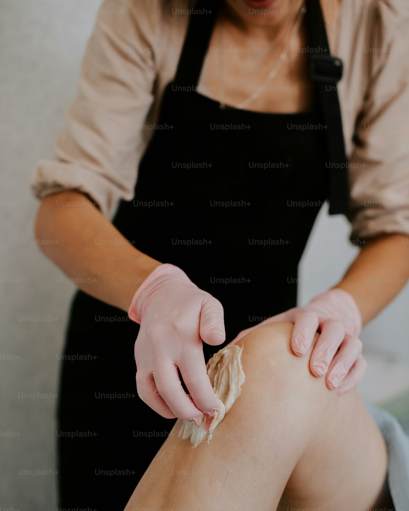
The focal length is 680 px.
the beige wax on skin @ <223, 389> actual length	11.5 centimetres.
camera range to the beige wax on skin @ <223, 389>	71.3 centimetres.
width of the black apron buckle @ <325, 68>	4.7 centimetres.
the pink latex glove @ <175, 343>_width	9.3 centimetres.
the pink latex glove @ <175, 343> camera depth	70.5 centimetres.
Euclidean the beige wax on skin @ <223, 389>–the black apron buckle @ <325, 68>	46.6 centimetres.
